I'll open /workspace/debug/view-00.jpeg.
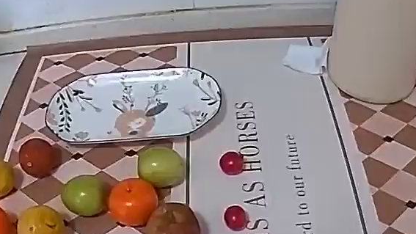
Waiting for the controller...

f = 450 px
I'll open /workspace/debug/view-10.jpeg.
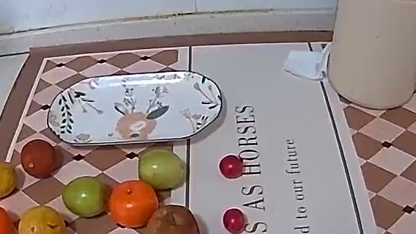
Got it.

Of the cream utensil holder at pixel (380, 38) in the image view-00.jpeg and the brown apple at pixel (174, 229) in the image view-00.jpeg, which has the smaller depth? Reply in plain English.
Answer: Of the cream utensil holder at pixel (380, 38) in the image view-00.jpeg and the brown apple at pixel (174, 229) in the image view-00.jpeg, the lower depth value goes to the brown apple.
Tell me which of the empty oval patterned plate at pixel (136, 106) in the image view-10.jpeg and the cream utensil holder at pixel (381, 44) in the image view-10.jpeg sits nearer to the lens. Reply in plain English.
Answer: From the camera's viewpoint, the closer of the empty oval patterned plate at pixel (136, 106) in the image view-10.jpeg and the cream utensil holder at pixel (381, 44) in the image view-10.jpeg is the cream utensil holder.
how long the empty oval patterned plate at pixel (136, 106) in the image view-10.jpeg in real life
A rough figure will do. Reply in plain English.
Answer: Lengthwise, the empty oval patterned plate at pixel (136, 106) in the image view-10.jpeg comes in at around 11 inches.
